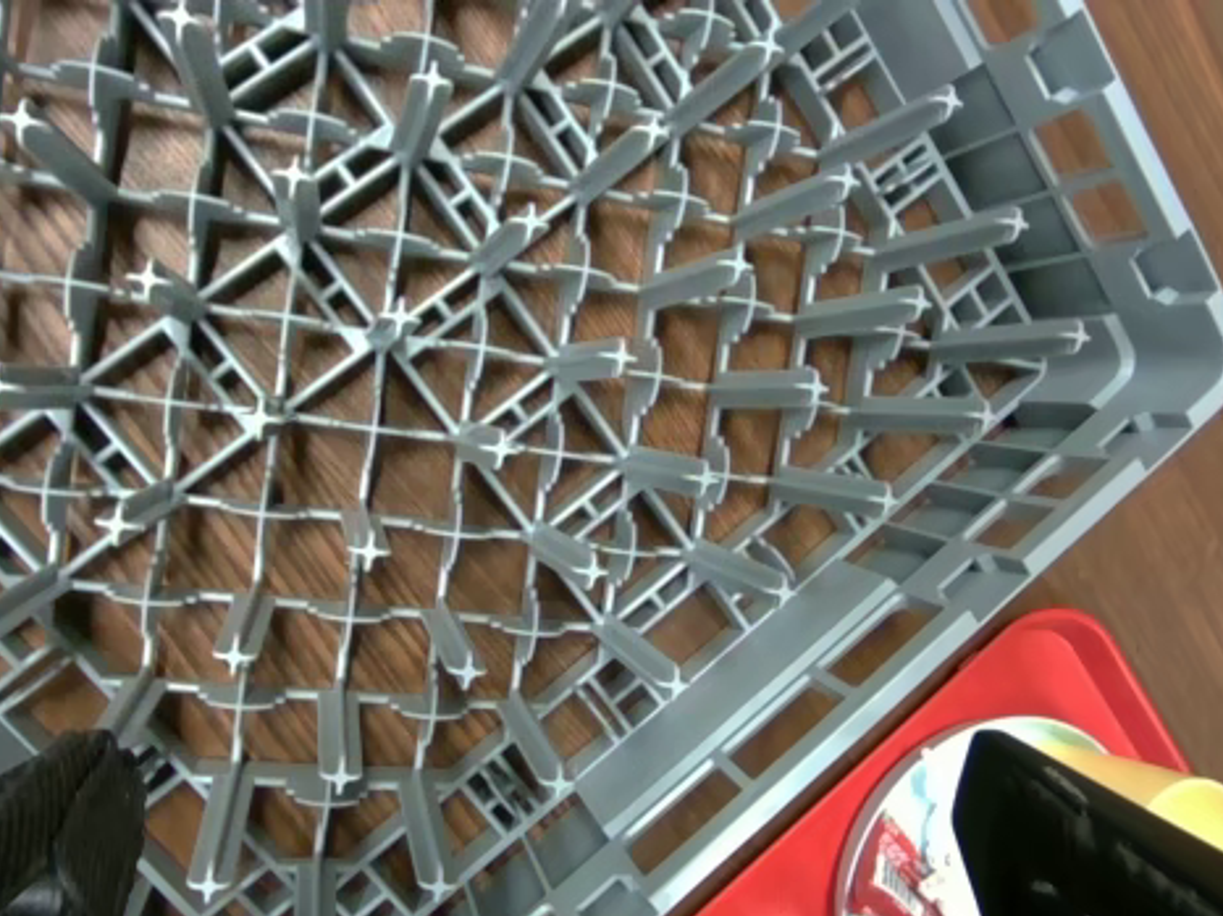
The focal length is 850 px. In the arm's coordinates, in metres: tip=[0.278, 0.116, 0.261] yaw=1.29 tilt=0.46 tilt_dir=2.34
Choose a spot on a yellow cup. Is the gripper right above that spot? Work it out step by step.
Yellow cup: pixel (1192, 801)
Where the gripper would land: (390, 515)
Offset right in the picture ≈ 0.341 m
Offset up in the picture ≈ -0.123 m
Picture right, in the arm's axes = (cos(yaw), sin(yaw)) = (cos(1.29), sin(1.29)) = (0.277, 0.961)
Picture up, in the arm's axes = (-sin(yaw), cos(yaw)) = (-0.961, 0.277)
Move = offset right * picture right + offset up * picture up = 0.341 * (0.277, 0.961) + (-0.123) * (-0.961, 0.277) = (0.213, 0.294) m
New position = tip + move = (0.278, 0.116) + (0.213, 0.294) = (0.491, 0.410) m
Length of the move = sqrt(0.213^2 + 0.294^2) = 0.363 m
Lined up (within 0.02 m)? 0.363 >= 0.02, so no
